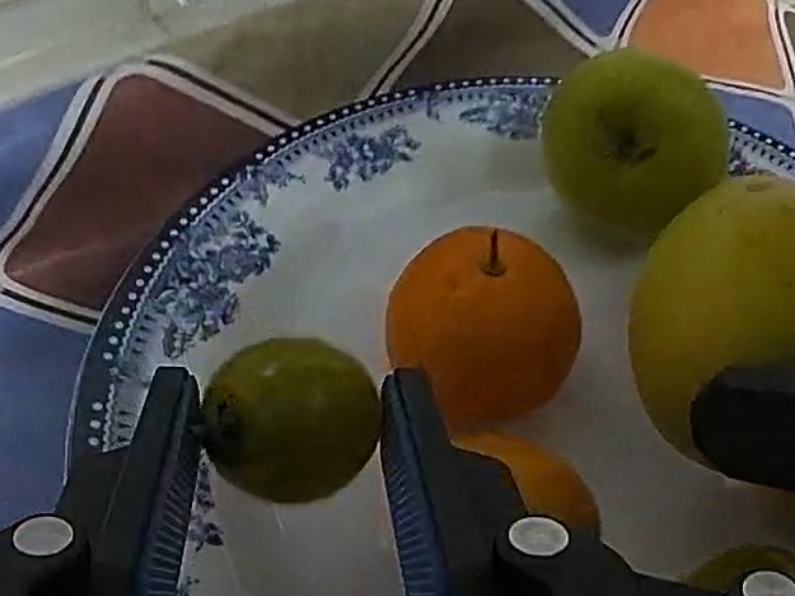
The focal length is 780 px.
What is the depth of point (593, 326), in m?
0.17
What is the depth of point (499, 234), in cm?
15.2
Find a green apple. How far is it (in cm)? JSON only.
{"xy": [632, 134], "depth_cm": 17.0}
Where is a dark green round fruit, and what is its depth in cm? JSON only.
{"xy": [294, 415], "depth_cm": 11.1}
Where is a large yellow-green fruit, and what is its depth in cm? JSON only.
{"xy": [760, 278], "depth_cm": 9.9}
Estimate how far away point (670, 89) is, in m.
0.17
